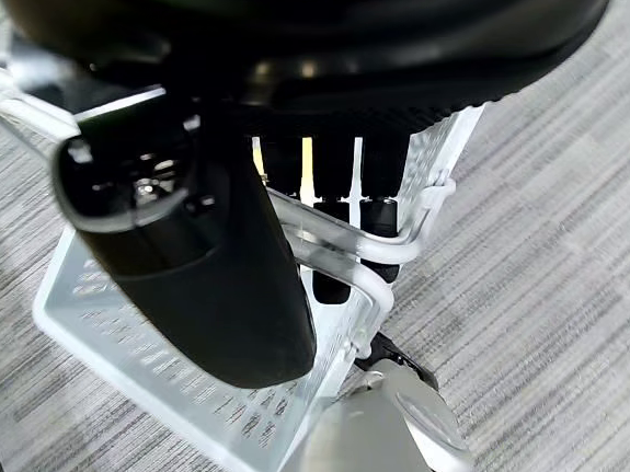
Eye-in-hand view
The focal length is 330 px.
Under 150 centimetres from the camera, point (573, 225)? yes
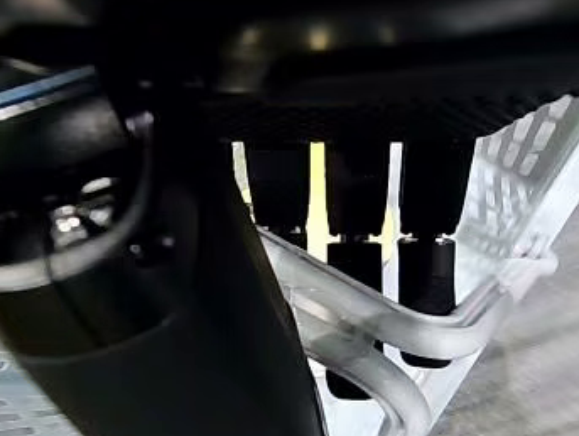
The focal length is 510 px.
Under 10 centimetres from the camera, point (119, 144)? yes
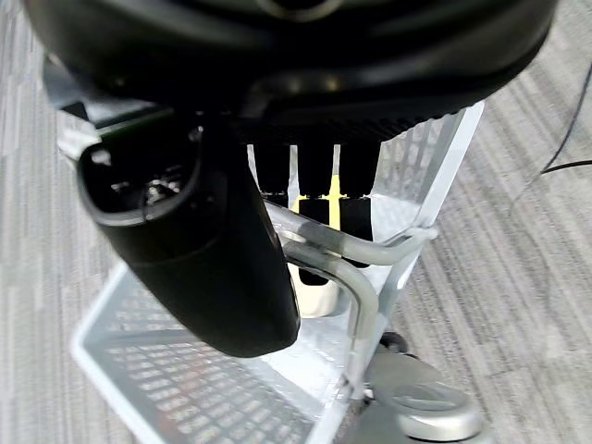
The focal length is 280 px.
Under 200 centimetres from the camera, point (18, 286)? yes
